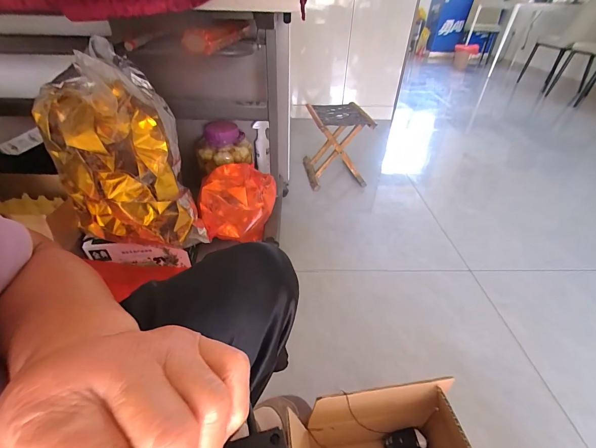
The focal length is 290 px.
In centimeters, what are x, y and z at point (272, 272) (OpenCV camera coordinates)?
(-3.2, 6.0, 35.7)

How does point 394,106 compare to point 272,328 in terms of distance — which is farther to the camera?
point 394,106

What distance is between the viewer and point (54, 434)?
95mm

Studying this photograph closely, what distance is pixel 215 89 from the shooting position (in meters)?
1.11

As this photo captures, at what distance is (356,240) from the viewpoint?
3.614 feet

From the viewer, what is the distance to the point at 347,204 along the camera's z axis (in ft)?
4.19

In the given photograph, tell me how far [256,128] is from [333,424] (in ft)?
3.21

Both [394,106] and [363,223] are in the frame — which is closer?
[363,223]

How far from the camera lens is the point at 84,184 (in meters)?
0.65

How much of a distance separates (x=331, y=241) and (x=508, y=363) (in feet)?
2.05

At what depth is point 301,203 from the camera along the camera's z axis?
1330 millimetres

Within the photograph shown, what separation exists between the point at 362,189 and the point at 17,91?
1.40 m

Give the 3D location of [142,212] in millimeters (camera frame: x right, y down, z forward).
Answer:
(-389, -29, 723)

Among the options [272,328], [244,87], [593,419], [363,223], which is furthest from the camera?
[363,223]

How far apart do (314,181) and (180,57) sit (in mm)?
737

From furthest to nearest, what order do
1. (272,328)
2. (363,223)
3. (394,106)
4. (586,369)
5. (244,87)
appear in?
1. (394,106)
2. (363,223)
3. (244,87)
4. (586,369)
5. (272,328)

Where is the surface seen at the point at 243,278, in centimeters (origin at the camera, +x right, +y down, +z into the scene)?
(-6.7, 6.7, 35.4)

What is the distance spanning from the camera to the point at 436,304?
2.864 feet

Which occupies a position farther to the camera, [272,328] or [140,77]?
[140,77]

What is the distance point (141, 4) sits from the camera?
49.3 centimetres

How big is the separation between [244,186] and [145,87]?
0.35 metres

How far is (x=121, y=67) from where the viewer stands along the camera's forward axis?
2.206 feet

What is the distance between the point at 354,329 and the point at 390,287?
0.20m
